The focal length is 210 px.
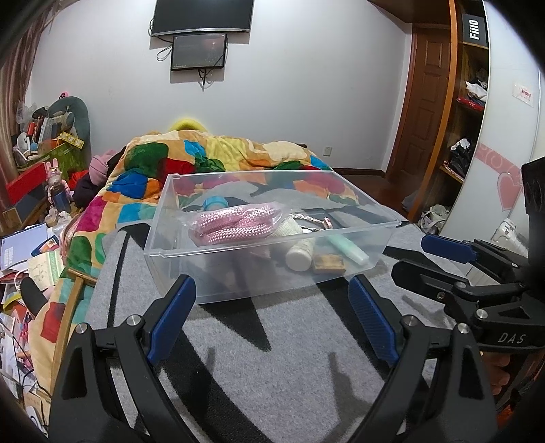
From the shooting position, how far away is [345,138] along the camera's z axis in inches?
76.97

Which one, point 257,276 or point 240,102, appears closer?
point 257,276

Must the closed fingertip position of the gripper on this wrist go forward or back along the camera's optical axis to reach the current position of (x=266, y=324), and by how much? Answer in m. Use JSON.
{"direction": "forward", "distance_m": 0.042}

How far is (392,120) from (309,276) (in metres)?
2.56

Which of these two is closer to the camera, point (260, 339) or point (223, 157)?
point (260, 339)

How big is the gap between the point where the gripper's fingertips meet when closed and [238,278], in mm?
54

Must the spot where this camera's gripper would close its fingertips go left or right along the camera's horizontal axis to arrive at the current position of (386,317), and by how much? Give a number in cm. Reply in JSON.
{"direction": "right", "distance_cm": 4.6}

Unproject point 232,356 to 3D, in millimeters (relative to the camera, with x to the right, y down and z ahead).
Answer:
(-33, 111, 142)

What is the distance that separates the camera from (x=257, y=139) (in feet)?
5.59

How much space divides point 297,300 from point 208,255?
104 millimetres

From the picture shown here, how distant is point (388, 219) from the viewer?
22.2cm

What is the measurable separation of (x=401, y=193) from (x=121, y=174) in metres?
2.43

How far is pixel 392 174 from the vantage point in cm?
216.0

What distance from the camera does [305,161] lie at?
83.3 cm

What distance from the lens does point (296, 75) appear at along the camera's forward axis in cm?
144.3

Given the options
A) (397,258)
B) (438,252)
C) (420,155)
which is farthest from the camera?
(420,155)

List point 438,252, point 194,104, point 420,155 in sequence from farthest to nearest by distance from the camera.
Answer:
point 420,155
point 194,104
point 438,252

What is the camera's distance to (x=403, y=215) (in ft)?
5.24

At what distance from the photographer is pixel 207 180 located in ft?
0.89

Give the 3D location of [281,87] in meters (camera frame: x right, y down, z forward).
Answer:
(0.076, -1.100, 1.478)

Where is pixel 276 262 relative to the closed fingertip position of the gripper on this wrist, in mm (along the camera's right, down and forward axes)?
(4, 1, 46)

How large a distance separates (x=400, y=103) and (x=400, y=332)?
2.62 m

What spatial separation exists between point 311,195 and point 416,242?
7.95 inches

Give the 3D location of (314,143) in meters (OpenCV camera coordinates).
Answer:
(0.403, -0.734, 1.896)

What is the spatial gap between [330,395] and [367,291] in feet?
0.34

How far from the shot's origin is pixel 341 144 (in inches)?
78.29
